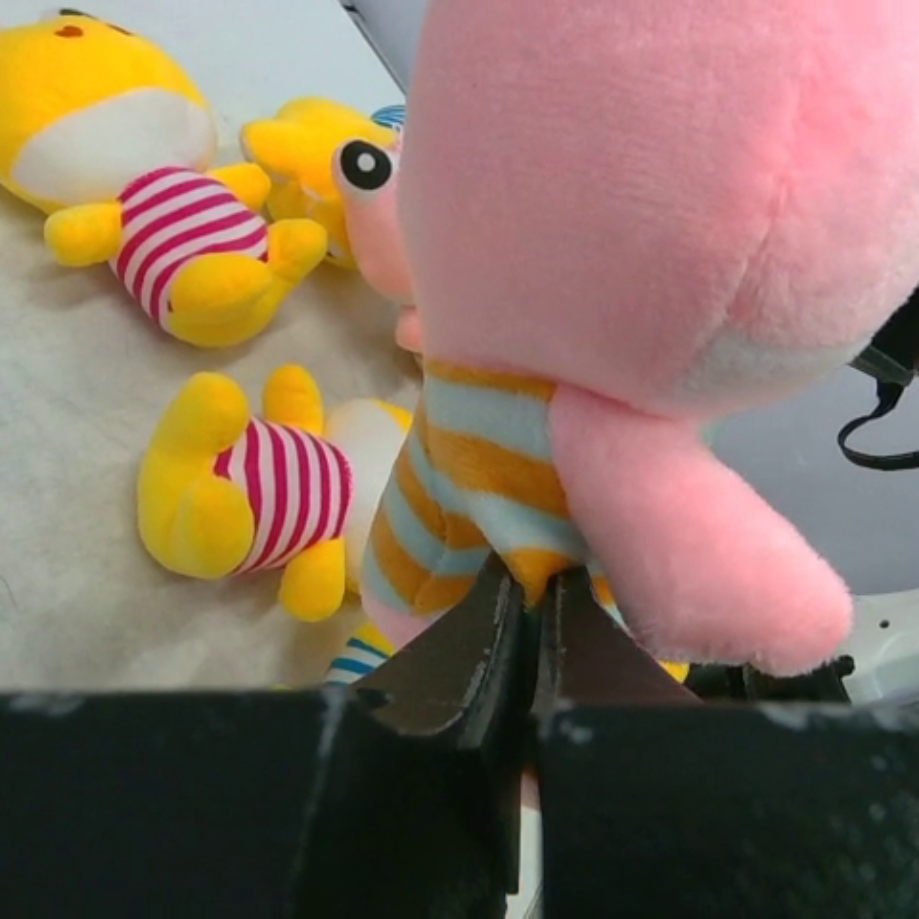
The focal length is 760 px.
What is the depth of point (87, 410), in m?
0.362
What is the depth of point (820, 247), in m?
0.095
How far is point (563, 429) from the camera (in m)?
0.116
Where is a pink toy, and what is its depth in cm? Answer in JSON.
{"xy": [672, 205], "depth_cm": 9.3}
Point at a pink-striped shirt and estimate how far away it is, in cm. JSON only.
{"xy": [182, 215], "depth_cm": 37.8}
